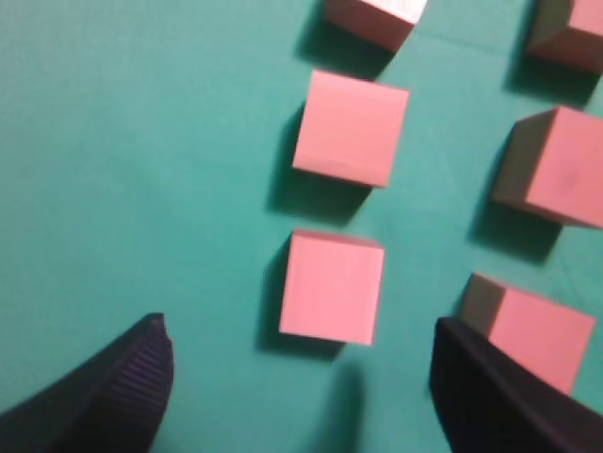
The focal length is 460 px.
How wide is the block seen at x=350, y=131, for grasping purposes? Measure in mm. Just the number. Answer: 31
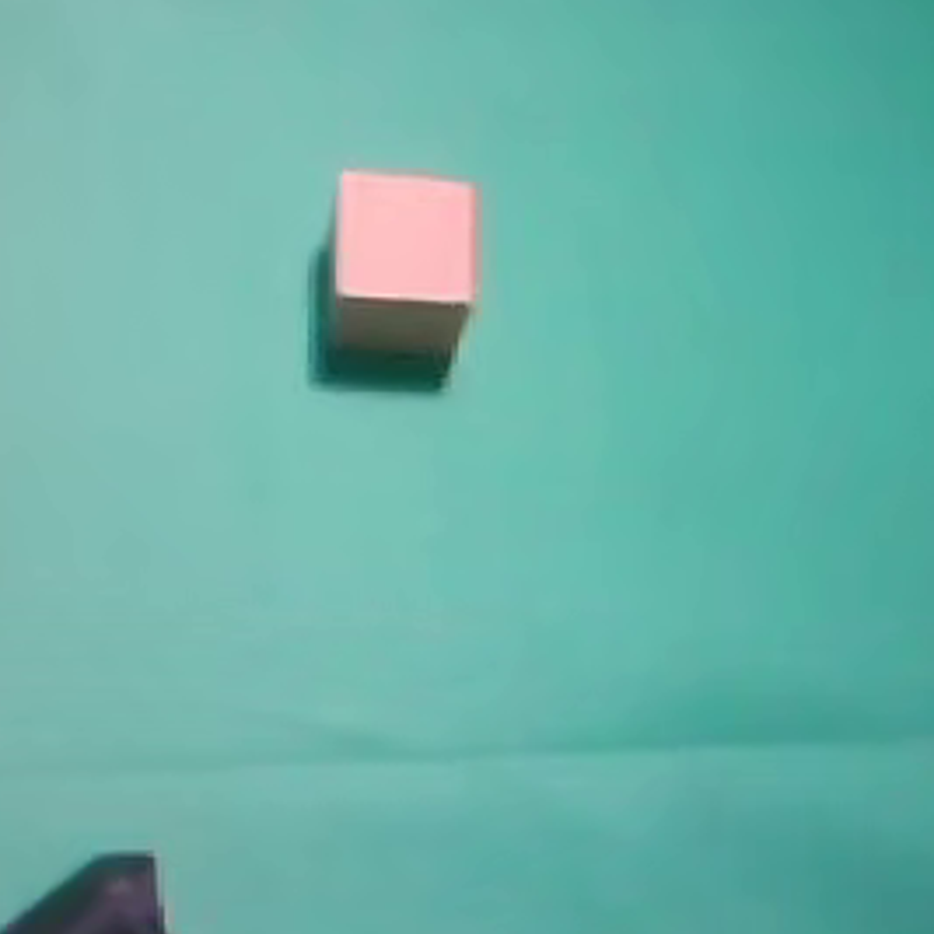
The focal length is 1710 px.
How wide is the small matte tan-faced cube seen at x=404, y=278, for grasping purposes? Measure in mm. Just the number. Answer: 31
